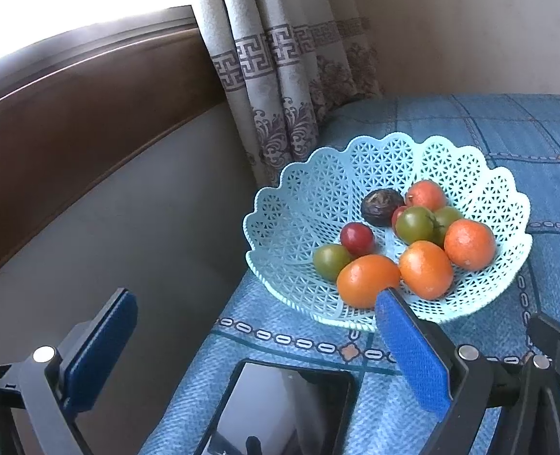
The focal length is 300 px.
the pale-blue lattice plastic basket at (296, 201) observed depth: 27.7 cm
the point at (308, 228) distance from viewpoint: 26.9 cm
range to the point at (473, 104): 43.0 cm
the point at (434, 78) depth value: 97.1 cm
the point at (410, 276) vs the point at (375, 36) nearer camera: the point at (410, 276)
line length the point at (410, 276) to the pale-blue lattice plastic basket at (296, 201): 13.2 cm
